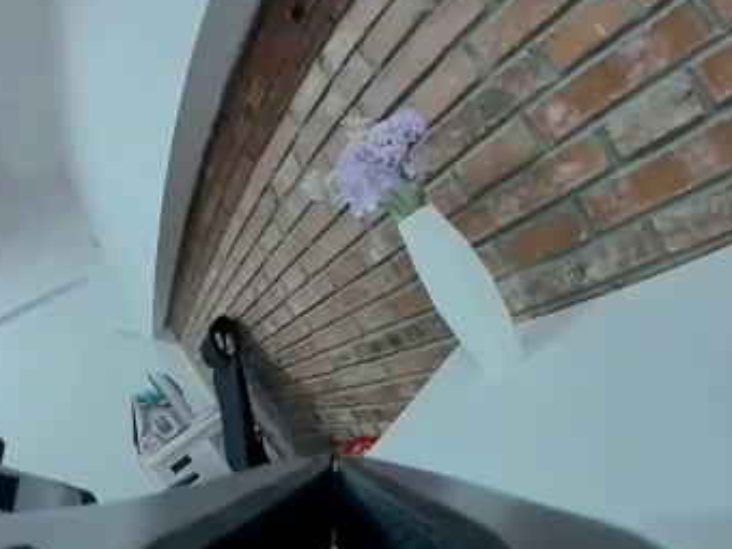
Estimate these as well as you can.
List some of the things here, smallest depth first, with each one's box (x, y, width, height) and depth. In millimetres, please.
- purple flower bouquet: [336, 110, 90, 110], 313 mm
- white vase: [398, 205, 123, 170], 360 mm

